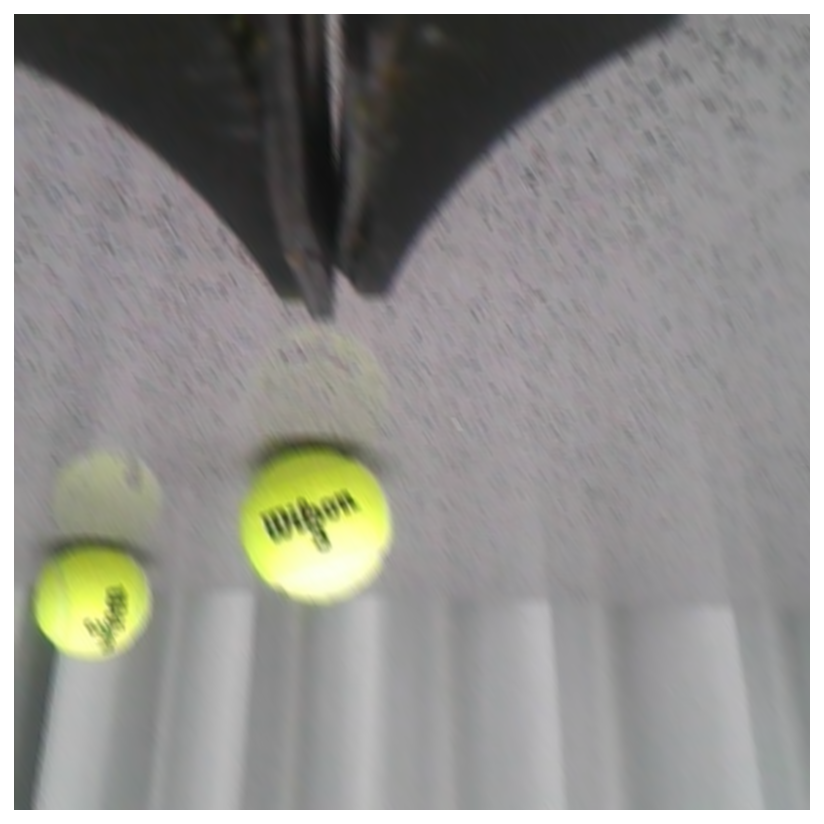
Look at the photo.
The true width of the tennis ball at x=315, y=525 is 6.8 cm.
